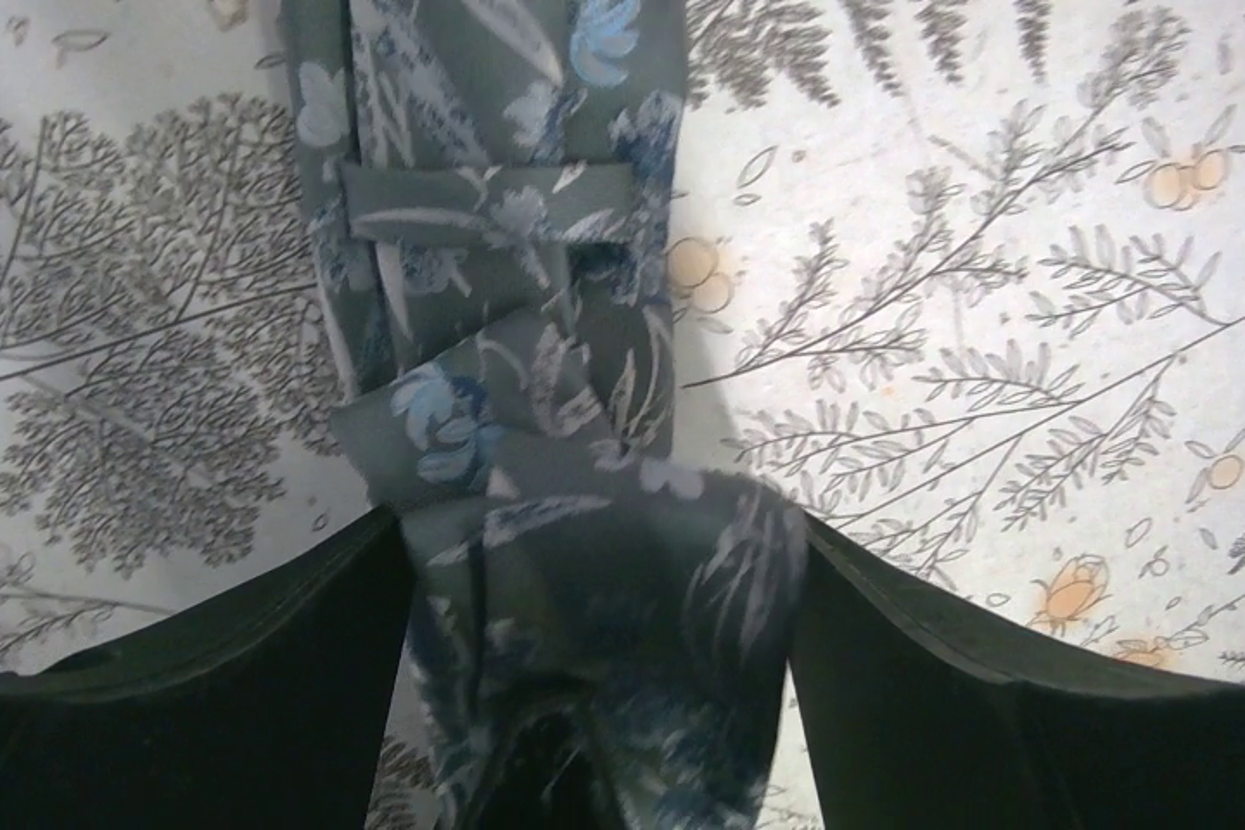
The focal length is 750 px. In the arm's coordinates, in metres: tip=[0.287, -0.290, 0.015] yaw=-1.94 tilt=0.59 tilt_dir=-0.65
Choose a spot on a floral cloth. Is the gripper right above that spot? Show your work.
Floral cloth: pixel (611, 561)
Spot straight below the gripper: (596, 516)
Gap right in the picture ≈ -0.004 m
Gap up in the picture ≈ 0.007 m, after correcting for the viewing angle (in raw pixels, the point is below the landing spot)
Picture right, in the arm's axes = (cos(yaw), sin(yaw)) = (cos(-1.94), sin(-1.94)) = (-0.361, -0.933)
Picture up, in the arm's axes = (-sin(yaw), cos(yaw)) = (0.933, -0.361)
Move = gap right * picture right + gap up * picture up = -0.004 * (-0.361, -0.933) + 0.007 * (0.933, -0.361) = (0.008, 0.001) m
Target = tip + move = (0.287, -0.290) + (0.008, 0.001) = (0.295, -0.289) m
Length of the move = sqrt(0.008^2 + 0.001^2) = 0.008 m
Lined up (within 0.02 m)? 0.008 < 0.02, so yes
